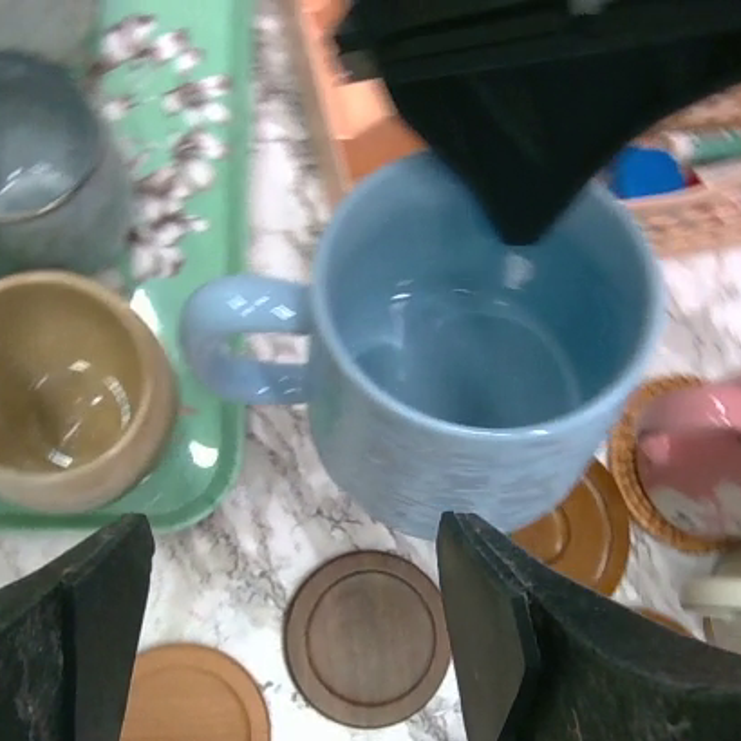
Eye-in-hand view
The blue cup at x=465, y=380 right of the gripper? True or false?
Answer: true
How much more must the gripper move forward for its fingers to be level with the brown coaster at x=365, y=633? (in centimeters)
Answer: 7.5 cm
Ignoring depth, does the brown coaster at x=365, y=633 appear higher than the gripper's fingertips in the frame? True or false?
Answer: false
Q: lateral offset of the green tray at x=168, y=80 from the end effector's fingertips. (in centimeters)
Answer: left: 7.9 cm
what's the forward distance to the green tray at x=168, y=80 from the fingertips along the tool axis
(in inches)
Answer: 13.4 in
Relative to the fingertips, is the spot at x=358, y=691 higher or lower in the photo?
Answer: lower
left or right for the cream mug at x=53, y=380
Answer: left
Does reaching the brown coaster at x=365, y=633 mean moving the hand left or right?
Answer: right
